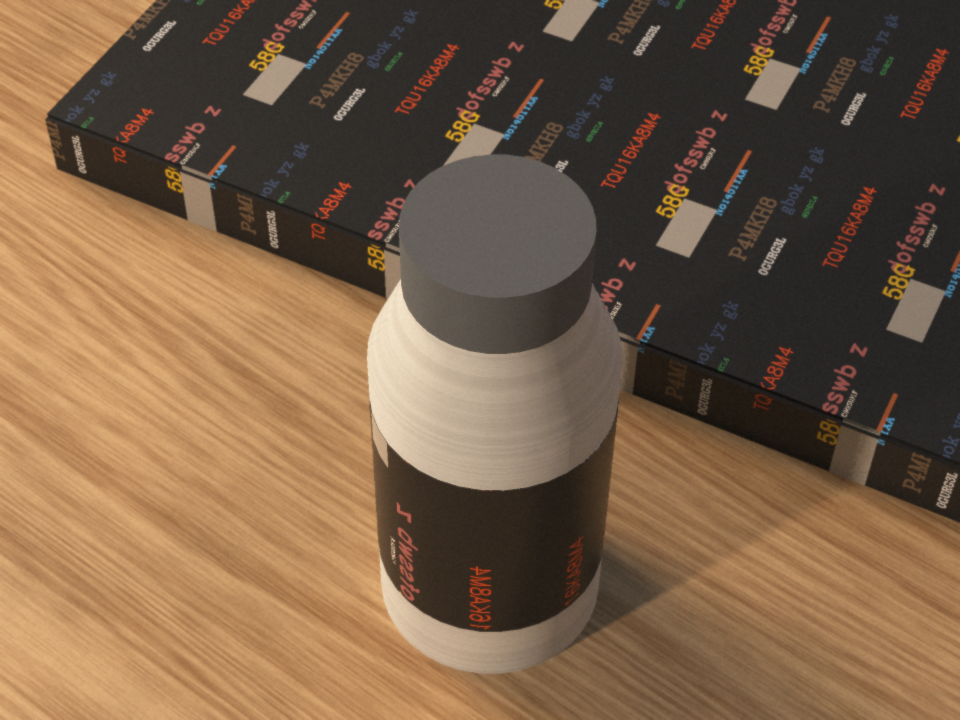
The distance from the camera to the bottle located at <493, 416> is 28.5 centimetres.
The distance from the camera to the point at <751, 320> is 37.5 centimetres.
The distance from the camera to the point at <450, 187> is 28.3 centimetres.
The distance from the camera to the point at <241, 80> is 42.0 centimetres.
